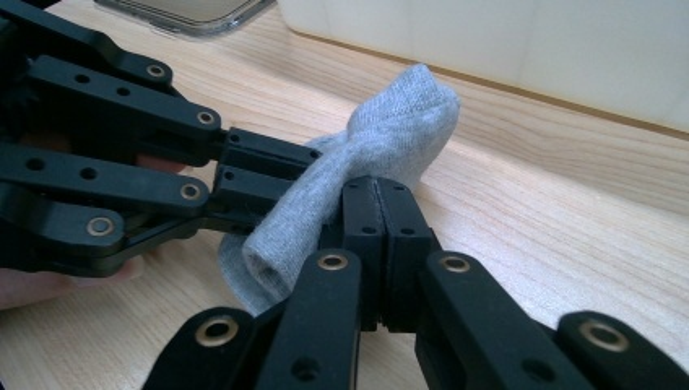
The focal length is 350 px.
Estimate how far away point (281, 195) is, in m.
0.10
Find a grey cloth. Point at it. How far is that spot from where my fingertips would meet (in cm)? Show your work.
Where the fingertips would meet: at (371, 215), depth ≈ 11.2 cm
Grey cloth: at (389, 145), depth ≈ 9.0 cm
Forward = object depth − fingertip depth = 9.0 − 11.2 = -2.2 cm
Right of the fingertips ≈ 0.3 cm
Down from the fingertips ≈ -1.9 cm
Total distance = √(forward² + right² + down²) = √((-2.2)² + 0.3² + (-1.9)²) = 2.9 cm
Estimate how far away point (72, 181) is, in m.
0.07
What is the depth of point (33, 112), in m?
0.09
